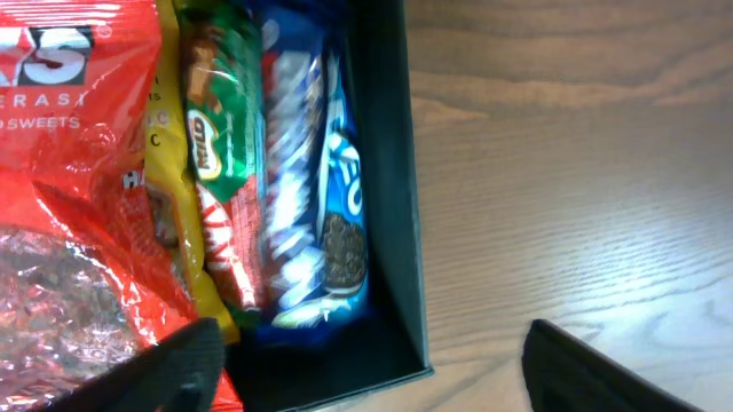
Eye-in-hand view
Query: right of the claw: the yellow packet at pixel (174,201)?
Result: no
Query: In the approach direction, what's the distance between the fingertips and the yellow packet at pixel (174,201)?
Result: 0.061 m
